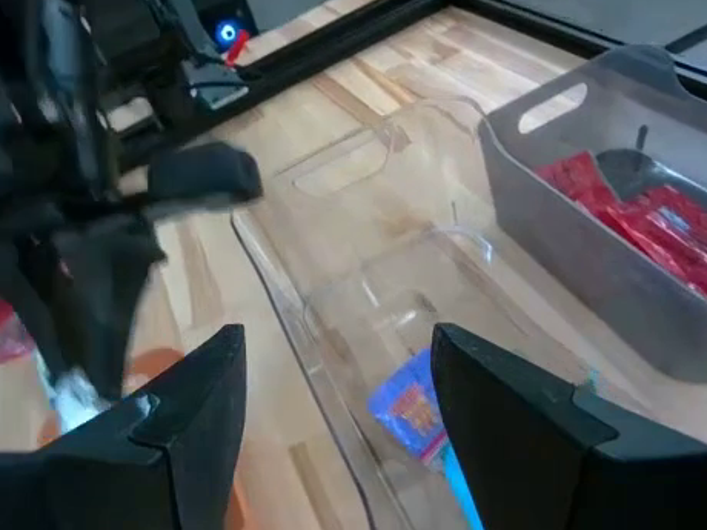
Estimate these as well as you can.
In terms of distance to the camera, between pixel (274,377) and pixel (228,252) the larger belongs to pixel (228,252).
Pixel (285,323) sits 37.3 cm from the camera.
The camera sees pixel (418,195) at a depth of 42.8 cm.
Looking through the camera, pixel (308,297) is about 38.4 cm away.
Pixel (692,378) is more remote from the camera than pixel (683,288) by 4.7 cm.
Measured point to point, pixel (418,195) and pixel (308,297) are 12.9 cm apart.
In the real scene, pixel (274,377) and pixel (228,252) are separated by 14.1 cm, point to point.
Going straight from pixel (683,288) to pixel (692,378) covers 7.6 cm.
